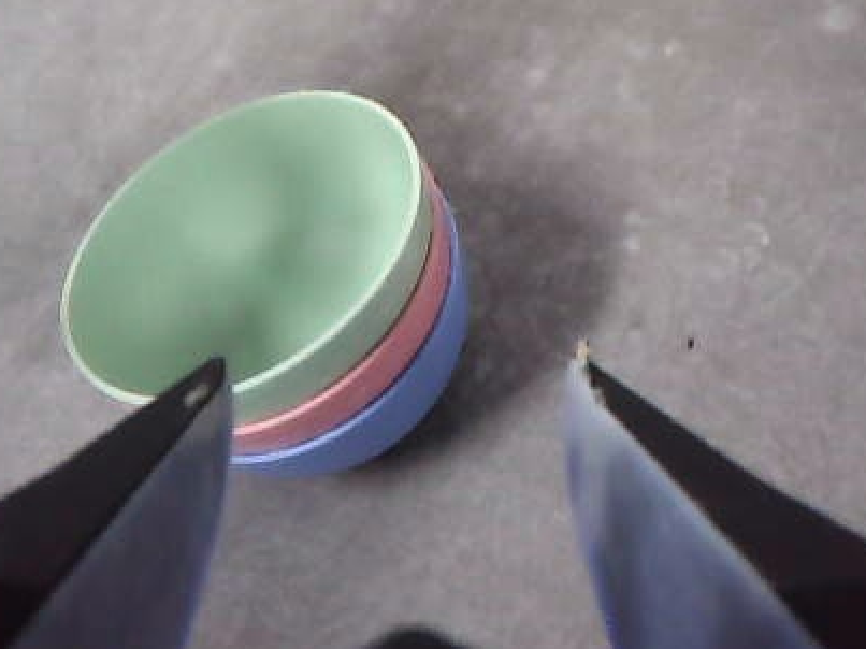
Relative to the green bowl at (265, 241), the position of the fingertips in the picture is lower.
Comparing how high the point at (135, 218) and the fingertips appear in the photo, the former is higher.
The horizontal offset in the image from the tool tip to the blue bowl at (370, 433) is 0.010 m to the left.
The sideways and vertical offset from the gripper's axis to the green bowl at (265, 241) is 0.061 m to the left and 0.109 m down.
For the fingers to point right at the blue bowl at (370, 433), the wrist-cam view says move down.
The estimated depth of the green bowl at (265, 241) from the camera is 0.446 m.
